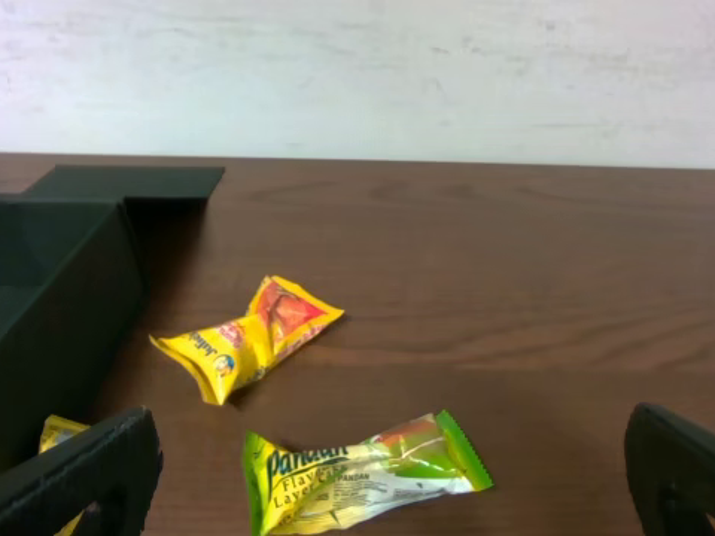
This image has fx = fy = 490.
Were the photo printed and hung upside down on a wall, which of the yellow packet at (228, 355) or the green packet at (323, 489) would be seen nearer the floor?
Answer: The yellow packet
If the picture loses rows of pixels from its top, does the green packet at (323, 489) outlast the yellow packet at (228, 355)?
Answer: Yes
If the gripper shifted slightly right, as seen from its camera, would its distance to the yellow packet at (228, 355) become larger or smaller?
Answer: Larger
